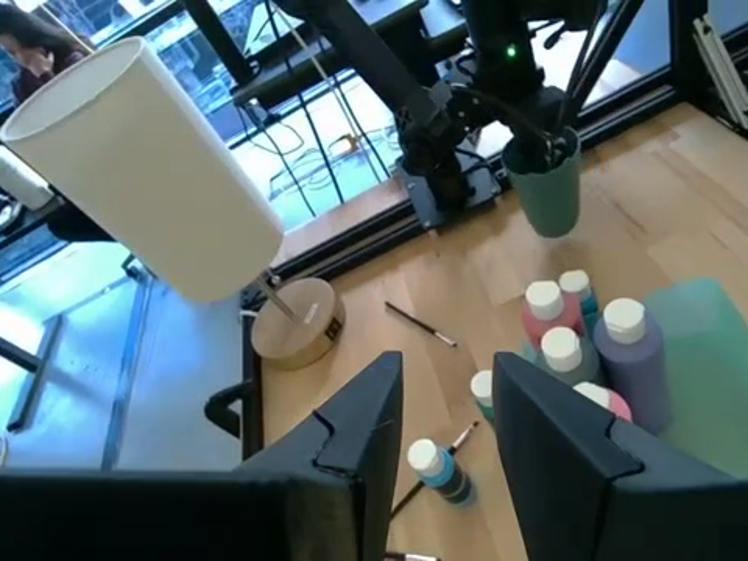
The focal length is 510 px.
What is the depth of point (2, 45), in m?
2.13
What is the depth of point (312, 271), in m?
0.80
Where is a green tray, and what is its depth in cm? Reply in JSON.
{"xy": [745, 426], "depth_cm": 43.1}
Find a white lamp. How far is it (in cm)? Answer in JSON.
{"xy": [111, 133], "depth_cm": 43.1}
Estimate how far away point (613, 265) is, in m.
0.59
